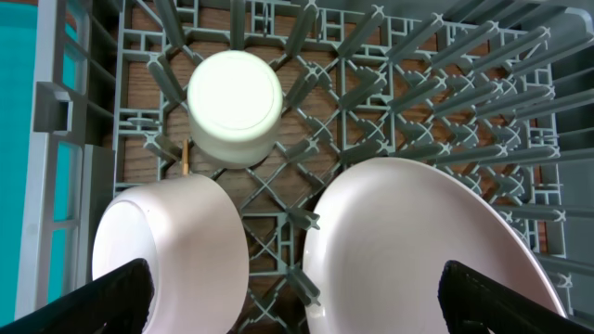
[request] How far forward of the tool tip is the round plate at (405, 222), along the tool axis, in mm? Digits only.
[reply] 86
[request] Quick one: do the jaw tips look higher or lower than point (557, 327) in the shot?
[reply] higher
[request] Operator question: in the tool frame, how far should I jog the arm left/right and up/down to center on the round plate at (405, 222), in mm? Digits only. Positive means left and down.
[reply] (-69, 40)
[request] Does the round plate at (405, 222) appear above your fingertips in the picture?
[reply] yes
